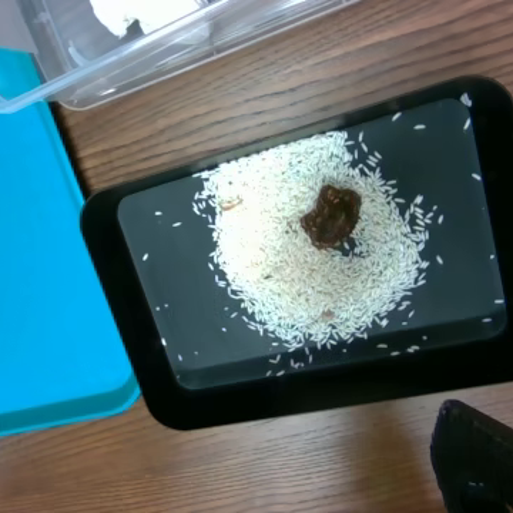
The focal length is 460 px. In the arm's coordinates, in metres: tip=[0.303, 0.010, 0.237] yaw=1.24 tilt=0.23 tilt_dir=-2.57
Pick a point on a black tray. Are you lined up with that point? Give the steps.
Black tray: pixel (478, 325)
Going straight down, the gripper lands at: (275, 210)
Offset right in the image: about 0.142 m
Offset up in the image: about -0.075 m
Image right, in the arm's axes = (cos(yaw), sin(yaw)) = (cos(1.24), sin(1.24)) = (0.325, 0.946)
Image up, in the arm's axes = (-sin(yaw), cos(yaw)) = (-0.946, 0.325)
Move = offset right * image right + offset up * image up = 0.142 * (0.325, 0.946) + (-0.075) * (-0.946, 0.325) = (0.117, 0.110) m
Goal = tip + move = (0.303, 0.010) + (0.117, 0.110) = (0.420, 0.120) m
Distance to move = sqrt(0.117^2 + 0.110^2) = 0.161 m
Lined up (within 0.02 m)? 0.161 >= 0.02, so no
